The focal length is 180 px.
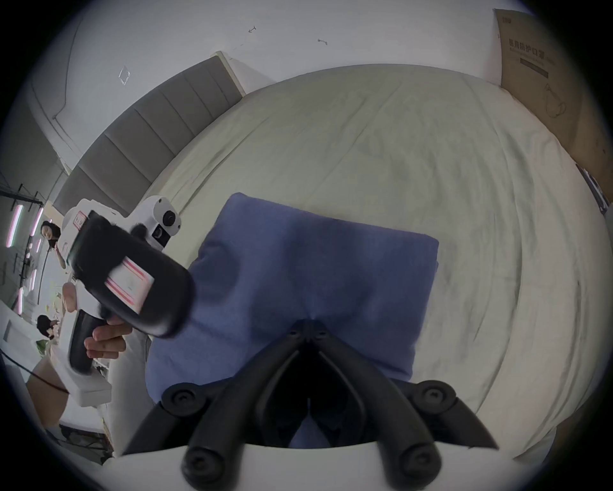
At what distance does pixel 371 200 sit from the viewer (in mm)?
163

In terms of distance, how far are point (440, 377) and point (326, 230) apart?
0.480 ft

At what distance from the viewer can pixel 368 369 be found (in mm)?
57

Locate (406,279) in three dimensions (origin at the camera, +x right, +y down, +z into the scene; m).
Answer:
(0.073, 0.024, 0.118)

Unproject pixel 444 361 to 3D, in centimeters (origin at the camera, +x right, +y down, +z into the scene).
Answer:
(9.5, 7.9, 8.4)

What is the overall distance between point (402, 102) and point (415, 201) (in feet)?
0.879

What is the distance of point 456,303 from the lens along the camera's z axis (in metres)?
0.098

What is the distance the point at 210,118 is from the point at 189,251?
90.3 cm

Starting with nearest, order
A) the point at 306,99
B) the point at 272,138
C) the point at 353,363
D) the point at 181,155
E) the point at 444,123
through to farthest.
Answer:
1. the point at 353,363
2. the point at 444,123
3. the point at 272,138
4. the point at 306,99
5. the point at 181,155

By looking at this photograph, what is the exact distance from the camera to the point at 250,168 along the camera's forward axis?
0.265 metres

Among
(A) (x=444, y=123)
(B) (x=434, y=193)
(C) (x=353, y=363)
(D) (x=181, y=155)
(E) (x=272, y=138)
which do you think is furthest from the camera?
(D) (x=181, y=155)

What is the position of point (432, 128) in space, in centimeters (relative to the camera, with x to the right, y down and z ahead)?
(18.7, -17.5, 18.9)

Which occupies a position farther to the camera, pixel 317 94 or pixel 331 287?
pixel 317 94

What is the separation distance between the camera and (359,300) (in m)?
0.123

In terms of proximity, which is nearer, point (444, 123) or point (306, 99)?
point (444, 123)

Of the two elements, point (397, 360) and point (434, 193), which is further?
point (434, 193)

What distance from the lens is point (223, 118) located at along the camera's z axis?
615mm

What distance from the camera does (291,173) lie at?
223 mm

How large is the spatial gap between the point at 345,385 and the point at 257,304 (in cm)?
10.3

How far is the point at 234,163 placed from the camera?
0.299m

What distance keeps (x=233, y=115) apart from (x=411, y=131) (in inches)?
26.72

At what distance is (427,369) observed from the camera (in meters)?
0.086

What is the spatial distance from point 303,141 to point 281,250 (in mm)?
196
